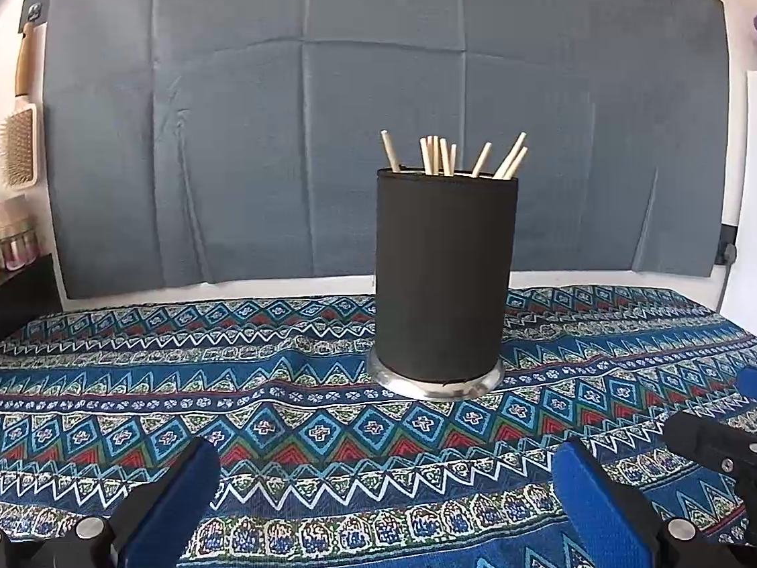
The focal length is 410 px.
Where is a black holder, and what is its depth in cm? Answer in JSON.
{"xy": [446, 231], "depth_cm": 26.6}
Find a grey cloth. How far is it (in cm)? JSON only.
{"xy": [234, 43], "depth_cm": 39.9}
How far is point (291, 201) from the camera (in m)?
0.499
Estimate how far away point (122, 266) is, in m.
0.492
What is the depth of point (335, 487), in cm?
22.6
